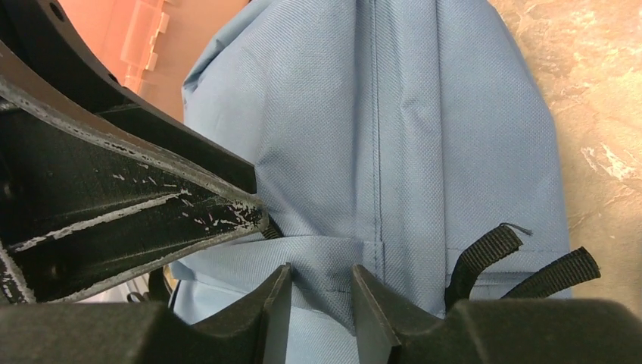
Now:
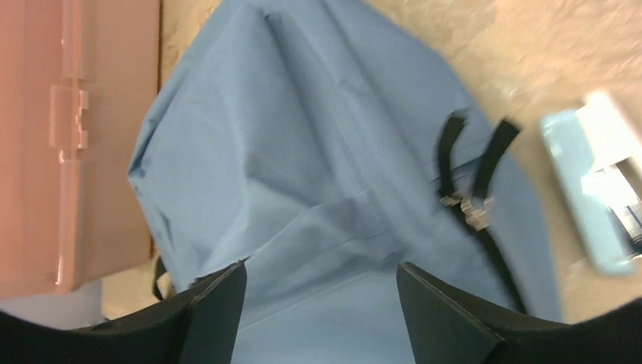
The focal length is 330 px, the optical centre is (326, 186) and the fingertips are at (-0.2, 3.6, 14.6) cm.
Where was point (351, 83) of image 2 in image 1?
[418, 108]
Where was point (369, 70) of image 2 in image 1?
[445, 98]
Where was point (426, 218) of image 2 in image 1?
[424, 311]
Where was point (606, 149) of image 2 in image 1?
out of view
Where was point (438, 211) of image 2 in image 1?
[438, 312]
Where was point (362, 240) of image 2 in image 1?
[346, 297]
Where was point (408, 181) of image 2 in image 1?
[424, 258]
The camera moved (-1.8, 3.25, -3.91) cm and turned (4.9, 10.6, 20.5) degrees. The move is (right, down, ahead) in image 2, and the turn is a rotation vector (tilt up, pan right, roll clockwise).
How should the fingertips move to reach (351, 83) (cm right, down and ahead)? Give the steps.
Match in image 1: (418, 108)
Lens distortion: small
Corrected for the turn = (418, 108) rotated by (-4.9, -10.6, -20.5) degrees = (328, 123)
Disparity in y = 123 - 83 = 40 px
Pixels from centre = 123 - 186 = -63 px
Depth = (focal length · move down - pixels from centre · move ahead) / disparity = (330 · 3.25 - (-63) · (-3.91)) / 40 = (1072.5 - 246.33) / 40 = 826.17 / 40 = 20.7 cm
Right of the camera = (x - centre x) · depth / focal length = (351 - 326) · 20.7 / 330 = 1.6 cm
Down from the camera = (y - centre y) · depth / focal length = (83 - 186) · 20.7 / 330 = -6.5 cm
From the fingertips = (right, down, depth) - fingertips = (1.6, -6.5, 20.7) - (-0.2, 3.6, 14.6) = (1.8, -10.1, 6.1) cm
Between the fingers? no
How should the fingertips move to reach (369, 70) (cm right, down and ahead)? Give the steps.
Match in image 1: (445, 98)
Lens distortion: small
Corrected for the turn = (445, 98) rotated by (-4.9, -10.6, -20.5) degrees = (348, 107)
Disparity in y = 107 - 70 = 37 px
Pixels from centre = 107 - 186 = -79 px
Depth = (focal length · move down - pixels from centre · move ahead) / disparity = (330 · 3.25 - (-79) · (-3.91)) / 37 = (1072.5 - 308.89) / 37 = 763.61 / 37 = 20.6 cm
Right of the camera = (x - centre x) · depth / focal length = (369 - 326) · 20.6 / 330 = 2.7 cm
Down from the camera = (y - centre y) · depth / focal length = (70 - 186) · 20.6 / 330 = -7.2 cm
From the fingertips = (right, down, depth) - fingertips = (2.7, -7.2, 20.6) - (-0.2, 3.6, 14.6) = (2.9, -10.8, 6.0) cm
Between the fingers? no
